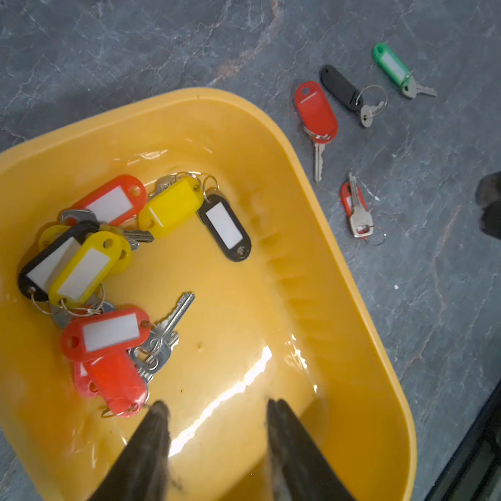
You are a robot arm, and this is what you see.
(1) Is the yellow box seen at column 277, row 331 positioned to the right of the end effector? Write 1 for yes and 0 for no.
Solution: 1
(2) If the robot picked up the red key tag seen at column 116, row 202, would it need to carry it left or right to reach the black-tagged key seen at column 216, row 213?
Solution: right
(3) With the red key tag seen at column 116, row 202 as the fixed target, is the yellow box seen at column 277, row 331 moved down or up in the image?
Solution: up
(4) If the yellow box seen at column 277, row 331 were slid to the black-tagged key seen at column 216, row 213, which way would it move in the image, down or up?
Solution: up
